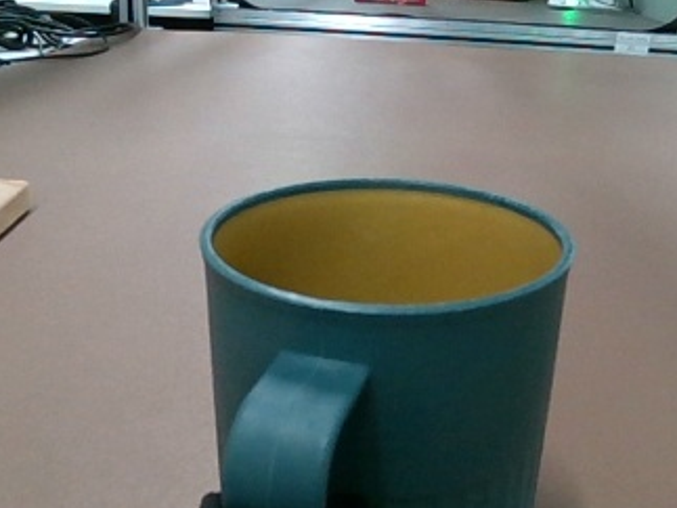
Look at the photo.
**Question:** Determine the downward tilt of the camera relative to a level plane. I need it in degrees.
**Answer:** about 21 degrees

